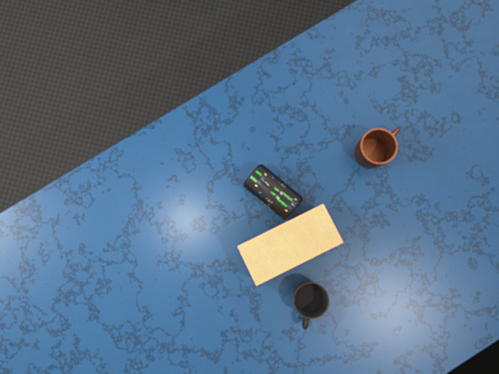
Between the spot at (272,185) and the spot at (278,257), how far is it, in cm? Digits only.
15.7
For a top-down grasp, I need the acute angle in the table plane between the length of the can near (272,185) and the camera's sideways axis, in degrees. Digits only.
40
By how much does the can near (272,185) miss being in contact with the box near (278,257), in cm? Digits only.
0.6
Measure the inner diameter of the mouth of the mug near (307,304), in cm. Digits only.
6.9
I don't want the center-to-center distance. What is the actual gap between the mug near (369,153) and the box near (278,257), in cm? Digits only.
14.0
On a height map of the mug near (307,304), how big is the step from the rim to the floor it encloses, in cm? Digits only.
5.4
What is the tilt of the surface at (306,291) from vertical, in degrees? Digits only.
90
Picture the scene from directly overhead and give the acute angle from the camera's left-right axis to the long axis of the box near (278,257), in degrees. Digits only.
26
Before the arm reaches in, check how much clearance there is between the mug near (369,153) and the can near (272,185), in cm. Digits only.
15.4
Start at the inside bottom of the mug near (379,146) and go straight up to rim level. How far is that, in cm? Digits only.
6.8
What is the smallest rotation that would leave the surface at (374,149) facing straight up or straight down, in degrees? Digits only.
0
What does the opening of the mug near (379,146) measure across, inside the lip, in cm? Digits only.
7.2
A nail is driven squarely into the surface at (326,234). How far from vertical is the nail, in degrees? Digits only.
0
